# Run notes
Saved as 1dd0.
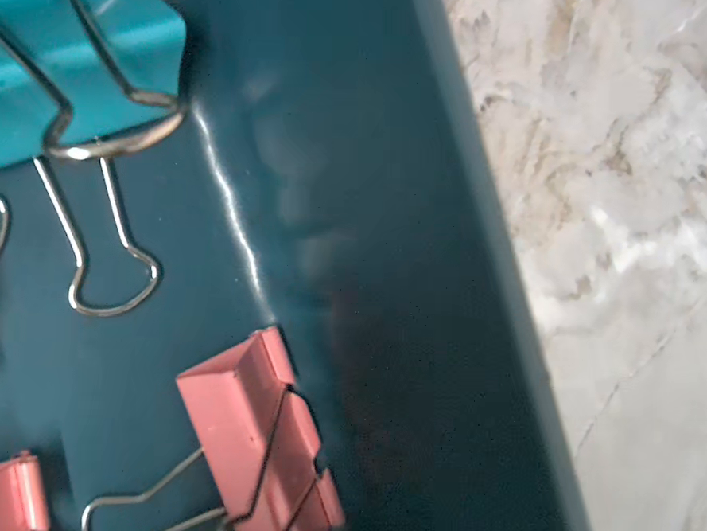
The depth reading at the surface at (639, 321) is nine inches.
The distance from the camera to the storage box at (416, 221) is four inches.
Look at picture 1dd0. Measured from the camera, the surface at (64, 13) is four inches away.
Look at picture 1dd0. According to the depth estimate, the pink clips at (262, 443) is five inches from the camera.
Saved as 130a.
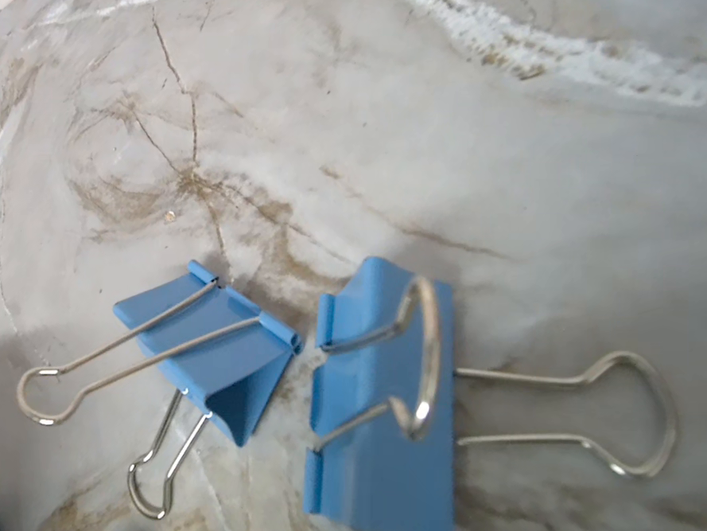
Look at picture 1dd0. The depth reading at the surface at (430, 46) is three inches.
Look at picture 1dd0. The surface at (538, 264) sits eight inches from the camera.
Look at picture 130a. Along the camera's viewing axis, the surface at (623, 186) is five inches out.
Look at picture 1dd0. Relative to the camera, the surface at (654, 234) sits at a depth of nine inches.
